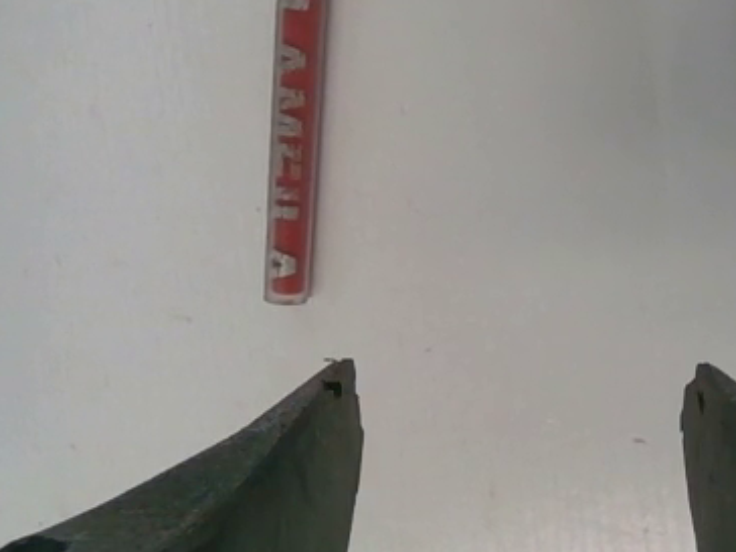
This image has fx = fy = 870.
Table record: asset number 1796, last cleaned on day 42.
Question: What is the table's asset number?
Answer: 1796

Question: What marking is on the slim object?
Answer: Worn, pale capital letters

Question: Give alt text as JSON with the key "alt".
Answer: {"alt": "A slim red stick with worn pale lettering on a white surface, with two dark gripper fingers at the bottom"}

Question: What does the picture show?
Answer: A slim red stick-like object with worn lettering lies on a pale surface in front of two dark gripper fingers.

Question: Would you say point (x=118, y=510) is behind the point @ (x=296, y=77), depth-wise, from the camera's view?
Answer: no

